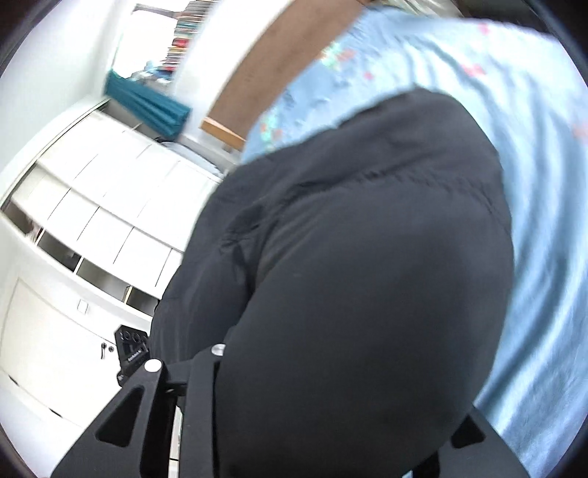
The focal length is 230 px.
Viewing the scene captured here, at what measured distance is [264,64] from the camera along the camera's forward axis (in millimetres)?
1083

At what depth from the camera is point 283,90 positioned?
48.03 inches

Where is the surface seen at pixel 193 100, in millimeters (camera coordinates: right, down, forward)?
(-750, -1129, 1361)

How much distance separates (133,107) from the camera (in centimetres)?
128.6

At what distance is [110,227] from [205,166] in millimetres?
974

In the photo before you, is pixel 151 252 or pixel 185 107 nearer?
pixel 151 252

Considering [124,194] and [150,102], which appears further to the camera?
[150,102]

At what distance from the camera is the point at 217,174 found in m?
1.76

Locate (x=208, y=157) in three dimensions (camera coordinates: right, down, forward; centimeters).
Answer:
(-71.7, -78.4, 178.8)

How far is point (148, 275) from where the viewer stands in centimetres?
111.8

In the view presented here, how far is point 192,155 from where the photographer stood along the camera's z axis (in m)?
1.71

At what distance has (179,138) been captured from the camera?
1634 millimetres

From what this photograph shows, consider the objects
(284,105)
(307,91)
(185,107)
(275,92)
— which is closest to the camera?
(307,91)

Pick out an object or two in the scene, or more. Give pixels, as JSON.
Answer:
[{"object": "blue cover", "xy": [515, 154]}]

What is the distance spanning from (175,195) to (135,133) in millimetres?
709

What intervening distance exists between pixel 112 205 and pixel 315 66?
4.678ft

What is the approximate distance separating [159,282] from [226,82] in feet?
4.49

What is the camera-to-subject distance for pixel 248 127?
1484 mm
